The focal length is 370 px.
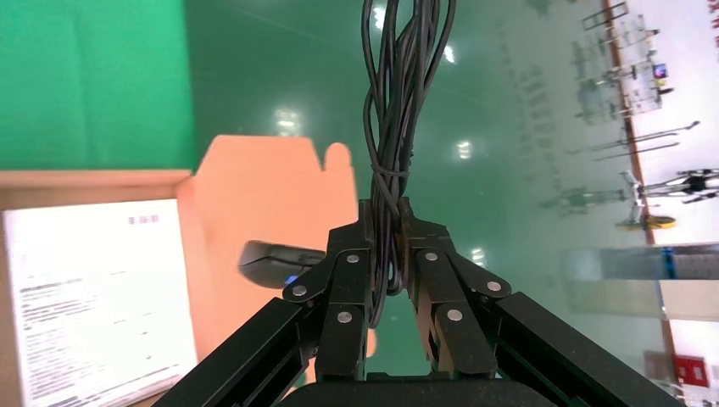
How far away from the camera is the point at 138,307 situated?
391 millimetres

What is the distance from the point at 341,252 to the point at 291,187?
0.404m

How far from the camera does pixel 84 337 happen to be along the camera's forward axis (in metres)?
0.354

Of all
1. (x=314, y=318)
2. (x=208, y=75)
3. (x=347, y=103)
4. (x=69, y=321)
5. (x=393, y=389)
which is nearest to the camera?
(x=393, y=389)

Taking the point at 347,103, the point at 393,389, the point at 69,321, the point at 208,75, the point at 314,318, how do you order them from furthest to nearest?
the point at 347,103 → the point at 208,75 → the point at 69,321 → the point at 314,318 → the point at 393,389

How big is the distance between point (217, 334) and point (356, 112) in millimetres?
442

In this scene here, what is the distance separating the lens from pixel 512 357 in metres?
0.093

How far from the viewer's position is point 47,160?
0.355 meters

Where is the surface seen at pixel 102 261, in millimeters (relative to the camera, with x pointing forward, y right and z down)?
(373, -265, 55)

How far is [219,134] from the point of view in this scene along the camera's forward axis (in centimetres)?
48.3

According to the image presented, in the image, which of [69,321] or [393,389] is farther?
[69,321]

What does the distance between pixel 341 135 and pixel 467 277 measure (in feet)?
1.851

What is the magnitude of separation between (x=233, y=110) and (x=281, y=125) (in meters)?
0.077

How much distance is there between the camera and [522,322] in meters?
0.088

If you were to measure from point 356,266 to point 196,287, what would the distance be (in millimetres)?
374

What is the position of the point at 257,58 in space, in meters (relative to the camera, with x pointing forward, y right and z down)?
(0.543, -0.154, -0.221)

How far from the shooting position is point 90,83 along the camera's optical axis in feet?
1.274

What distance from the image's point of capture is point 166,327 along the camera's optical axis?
407 millimetres

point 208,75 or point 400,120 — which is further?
point 208,75

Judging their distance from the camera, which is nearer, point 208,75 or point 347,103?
point 208,75

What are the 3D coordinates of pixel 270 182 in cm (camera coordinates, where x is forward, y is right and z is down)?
(49.1, -12.2, -3.3)

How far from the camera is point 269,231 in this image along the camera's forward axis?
476mm

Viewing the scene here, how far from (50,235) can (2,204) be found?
0.043 m
